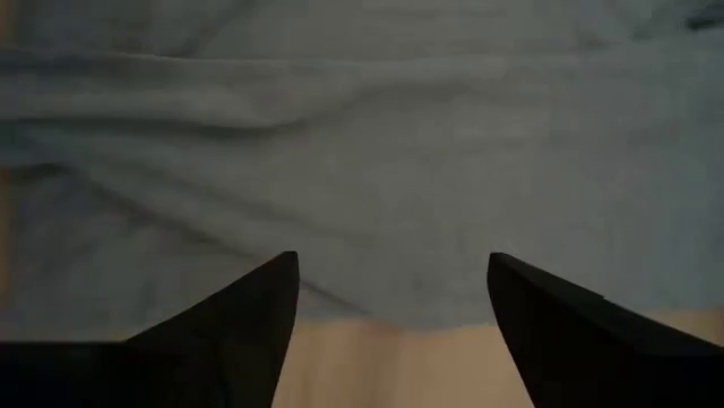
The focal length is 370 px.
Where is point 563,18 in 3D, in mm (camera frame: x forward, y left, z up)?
(237, -130, 123)

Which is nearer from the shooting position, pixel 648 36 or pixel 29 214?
pixel 29 214

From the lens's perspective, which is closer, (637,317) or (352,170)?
(637,317)

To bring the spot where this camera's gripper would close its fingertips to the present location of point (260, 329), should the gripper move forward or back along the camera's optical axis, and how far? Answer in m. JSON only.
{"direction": "back", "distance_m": 0.034}

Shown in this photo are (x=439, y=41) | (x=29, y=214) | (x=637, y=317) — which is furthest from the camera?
(x=439, y=41)

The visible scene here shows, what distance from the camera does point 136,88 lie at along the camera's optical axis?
7.30 inches

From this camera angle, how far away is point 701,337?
0.838 ft

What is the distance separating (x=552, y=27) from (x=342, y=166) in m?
0.166

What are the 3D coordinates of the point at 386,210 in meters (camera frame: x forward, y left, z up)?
(0.211, -0.012, -0.002)

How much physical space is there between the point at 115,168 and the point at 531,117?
23.8 centimetres

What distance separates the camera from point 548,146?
0.232m

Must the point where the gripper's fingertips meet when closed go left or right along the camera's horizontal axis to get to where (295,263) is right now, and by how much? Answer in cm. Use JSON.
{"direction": "left", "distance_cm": 2.9}

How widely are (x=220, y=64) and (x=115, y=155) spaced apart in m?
0.071

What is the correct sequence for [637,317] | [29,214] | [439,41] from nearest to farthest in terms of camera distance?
[637,317]
[29,214]
[439,41]

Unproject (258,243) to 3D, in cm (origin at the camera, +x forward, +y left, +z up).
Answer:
(19.7, 5.7, -1.9)

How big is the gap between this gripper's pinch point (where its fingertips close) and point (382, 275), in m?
0.102

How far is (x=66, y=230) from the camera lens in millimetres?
179

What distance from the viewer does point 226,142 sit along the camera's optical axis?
0.194 metres

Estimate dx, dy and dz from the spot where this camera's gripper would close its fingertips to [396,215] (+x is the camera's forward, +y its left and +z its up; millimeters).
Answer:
(102, -8, 14)

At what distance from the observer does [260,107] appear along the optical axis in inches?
7.82

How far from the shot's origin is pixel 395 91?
0.701 feet

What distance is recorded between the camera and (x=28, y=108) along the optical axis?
0.579 feet

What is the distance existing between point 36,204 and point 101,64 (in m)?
0.076

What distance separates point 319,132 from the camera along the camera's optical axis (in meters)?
0.205

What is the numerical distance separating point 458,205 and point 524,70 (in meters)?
0.097

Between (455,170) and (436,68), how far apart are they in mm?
62
